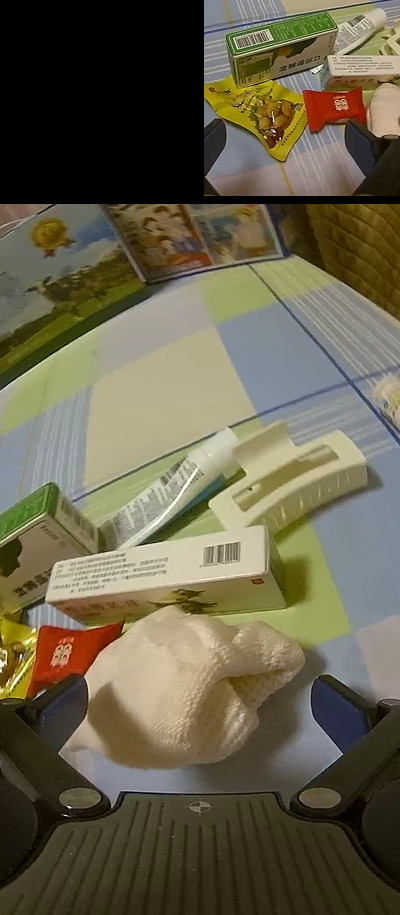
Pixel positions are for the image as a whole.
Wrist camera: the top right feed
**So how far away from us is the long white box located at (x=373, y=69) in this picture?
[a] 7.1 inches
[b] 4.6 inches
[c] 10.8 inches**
c

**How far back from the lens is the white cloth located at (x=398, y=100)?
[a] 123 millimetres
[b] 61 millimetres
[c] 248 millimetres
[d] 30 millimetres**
c

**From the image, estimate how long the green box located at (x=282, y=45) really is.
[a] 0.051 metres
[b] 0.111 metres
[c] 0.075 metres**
b

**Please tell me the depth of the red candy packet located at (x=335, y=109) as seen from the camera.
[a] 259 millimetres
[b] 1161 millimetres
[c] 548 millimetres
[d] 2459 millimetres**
a

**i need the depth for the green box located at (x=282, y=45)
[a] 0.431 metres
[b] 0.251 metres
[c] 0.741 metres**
b

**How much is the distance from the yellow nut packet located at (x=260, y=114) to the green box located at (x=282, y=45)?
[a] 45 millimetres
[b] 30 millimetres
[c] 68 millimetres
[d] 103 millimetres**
c

